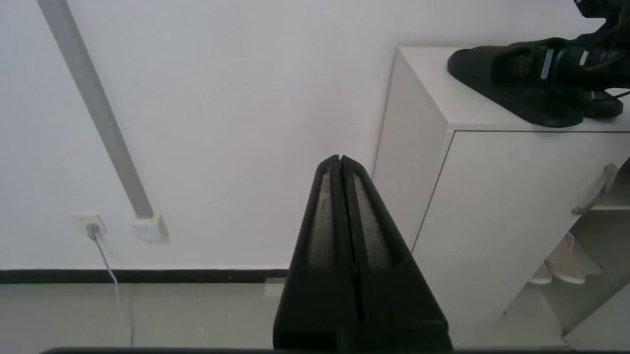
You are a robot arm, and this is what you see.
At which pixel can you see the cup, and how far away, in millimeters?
I don't see the cup anywhere in the frame.

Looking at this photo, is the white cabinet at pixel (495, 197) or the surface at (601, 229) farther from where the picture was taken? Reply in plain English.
Of the two, the white cabinet at pixel (495, 197) and the surface at (601, 229), the farther is the surface at (601, 229).

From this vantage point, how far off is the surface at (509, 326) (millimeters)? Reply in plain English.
The surface at (509, 326) is at a depth of 704 millimeters.

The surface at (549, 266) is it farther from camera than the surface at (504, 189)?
Yes

